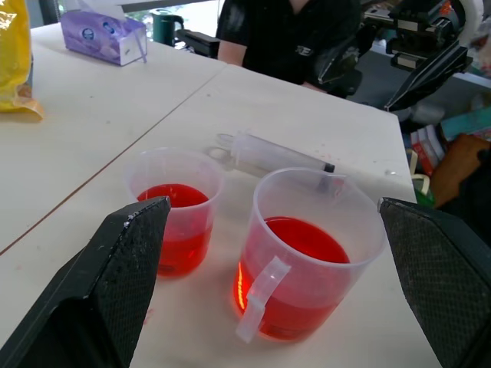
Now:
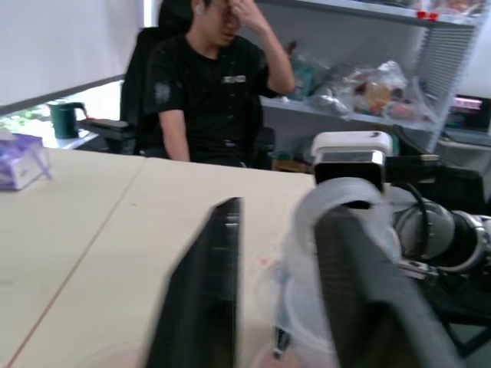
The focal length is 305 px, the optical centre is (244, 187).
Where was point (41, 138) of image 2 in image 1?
[145, 27]
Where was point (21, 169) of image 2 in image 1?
[125, 48]
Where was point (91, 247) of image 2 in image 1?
[169, 115]
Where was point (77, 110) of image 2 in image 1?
[175, 23]
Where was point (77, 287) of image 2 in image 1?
[154, 137]
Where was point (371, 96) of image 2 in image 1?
[487, 52]
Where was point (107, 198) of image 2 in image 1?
[188, 86]
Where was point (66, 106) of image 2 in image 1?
[167, 18]
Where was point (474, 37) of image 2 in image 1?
out of view
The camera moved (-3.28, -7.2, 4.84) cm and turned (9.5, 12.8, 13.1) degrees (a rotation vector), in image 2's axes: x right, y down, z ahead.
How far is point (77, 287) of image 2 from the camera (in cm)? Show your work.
Same point in image 1: (154, 137)
Lens distortion: small
Without the rotation = (154, 137) rotated by (-9.5, -12.8, -13.1) degrees = (71, 217)
Shift in y = 217 − 287 = -70 px
Pixels from centre = 217 − 187 = 30 px
Depth = (focal length × move down − pixels from centre × move ahead) ÷ shift = (305 × (-7.2) − 30 × 4.84) ÷ (-70) = (-2196 − 145.2) ÷ (-70) = -2341.2 ÷ (-70) = 33.4 cm
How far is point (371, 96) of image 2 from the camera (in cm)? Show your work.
Same point in image 1: (487, 52)
Lens distortion: too large to triangulate
Estimated depth ≈ 140.6 cm
